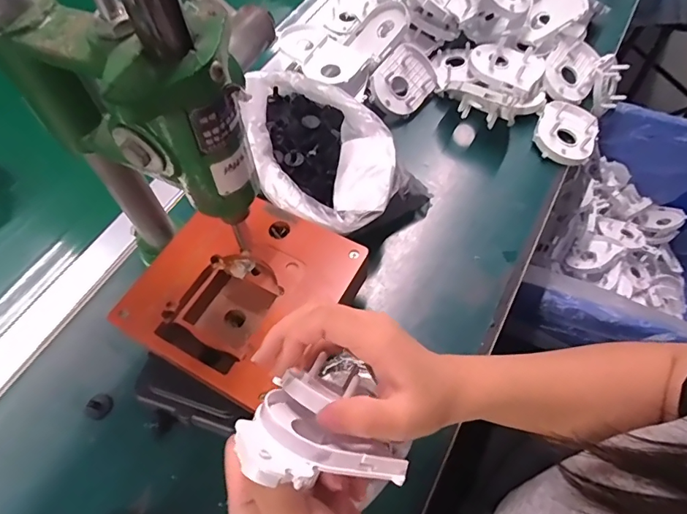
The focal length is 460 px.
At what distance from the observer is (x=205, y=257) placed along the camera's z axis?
1.226ft

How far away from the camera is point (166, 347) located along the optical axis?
33.9cm

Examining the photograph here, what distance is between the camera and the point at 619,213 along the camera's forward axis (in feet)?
2.667

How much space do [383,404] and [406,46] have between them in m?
0.430

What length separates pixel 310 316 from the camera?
0.857 ft

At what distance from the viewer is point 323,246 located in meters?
0.380

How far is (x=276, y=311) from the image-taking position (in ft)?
1.170

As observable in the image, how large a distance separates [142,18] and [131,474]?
33.0 cm

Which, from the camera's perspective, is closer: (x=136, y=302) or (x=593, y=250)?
(x=136, y=302)

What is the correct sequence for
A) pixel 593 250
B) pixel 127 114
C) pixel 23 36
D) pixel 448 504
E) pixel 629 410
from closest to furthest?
pixel 127 114, pixel 23 36, pixel 629 410, pixel 448 504, pixel 593 250

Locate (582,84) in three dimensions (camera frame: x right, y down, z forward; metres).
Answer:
(0.276, -0.200, 0.531)

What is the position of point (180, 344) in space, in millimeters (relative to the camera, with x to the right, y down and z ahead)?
(-123, 66, 348)

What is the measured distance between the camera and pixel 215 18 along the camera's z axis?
0.696 ft

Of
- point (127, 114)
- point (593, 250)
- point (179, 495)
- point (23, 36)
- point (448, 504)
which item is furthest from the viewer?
point (593, 250)

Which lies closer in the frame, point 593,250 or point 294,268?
point 294,268

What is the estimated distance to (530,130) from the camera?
1.700ft

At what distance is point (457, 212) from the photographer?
47.7 cm

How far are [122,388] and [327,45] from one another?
438mm

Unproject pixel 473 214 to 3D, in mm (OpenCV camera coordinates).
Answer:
(134, -44, 472)

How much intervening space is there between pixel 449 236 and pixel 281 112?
22.2cm

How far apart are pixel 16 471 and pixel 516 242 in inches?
18.78

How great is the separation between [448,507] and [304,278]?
346 mm

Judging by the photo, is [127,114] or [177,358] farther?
[177,358]
